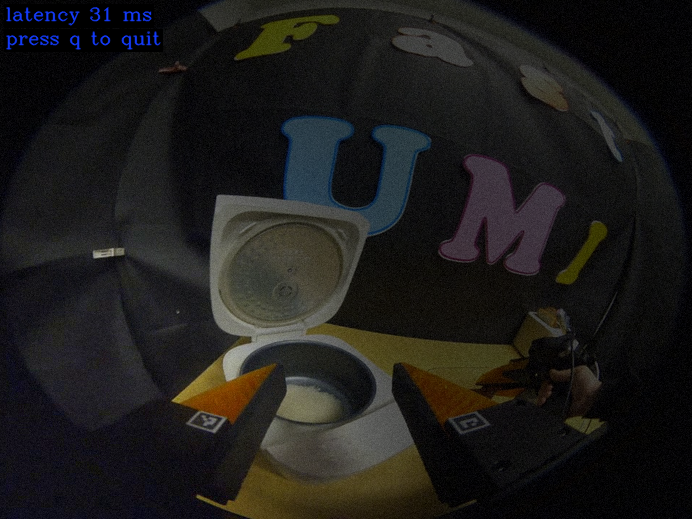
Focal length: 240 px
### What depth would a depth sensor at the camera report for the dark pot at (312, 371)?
40 centimetres

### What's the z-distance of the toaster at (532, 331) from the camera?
59 centimetres

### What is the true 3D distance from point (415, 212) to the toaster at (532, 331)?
65 centimetres

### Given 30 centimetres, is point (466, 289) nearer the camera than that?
no

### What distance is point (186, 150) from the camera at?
47 centimetres

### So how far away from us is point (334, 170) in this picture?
49 centimetres

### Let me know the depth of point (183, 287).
60 centimetres

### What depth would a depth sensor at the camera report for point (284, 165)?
49 centimetres

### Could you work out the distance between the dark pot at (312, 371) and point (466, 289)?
48 centimetres

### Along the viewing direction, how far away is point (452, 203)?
49 centimetres

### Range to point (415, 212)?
51 centimetres

